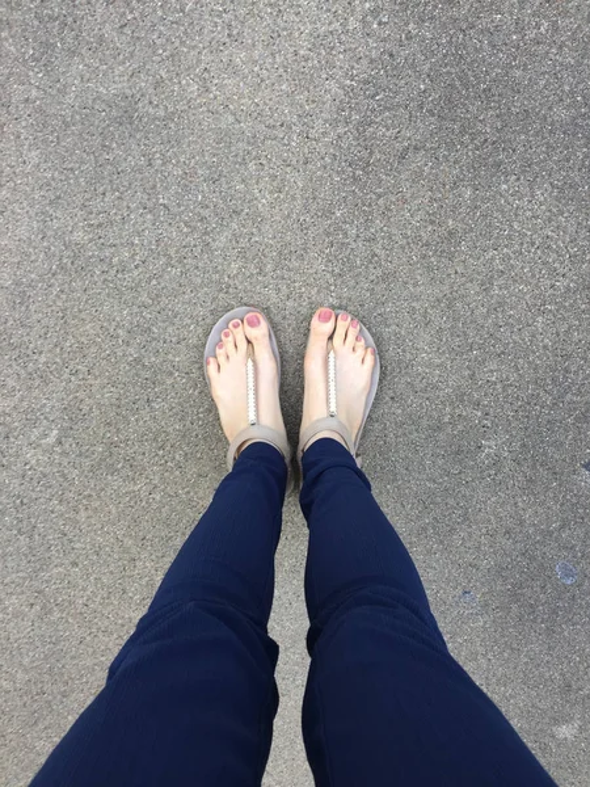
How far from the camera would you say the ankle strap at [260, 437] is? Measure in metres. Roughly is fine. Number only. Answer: 0.75
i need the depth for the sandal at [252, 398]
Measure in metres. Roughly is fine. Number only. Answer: 0.77
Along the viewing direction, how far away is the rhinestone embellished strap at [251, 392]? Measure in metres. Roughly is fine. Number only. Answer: 0.76
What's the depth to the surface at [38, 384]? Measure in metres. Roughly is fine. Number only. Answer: 0.75
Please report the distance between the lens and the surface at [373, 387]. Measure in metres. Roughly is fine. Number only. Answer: 0.77
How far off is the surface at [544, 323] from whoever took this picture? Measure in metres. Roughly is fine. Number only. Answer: 0.76
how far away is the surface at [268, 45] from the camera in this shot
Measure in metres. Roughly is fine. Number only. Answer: 0.70
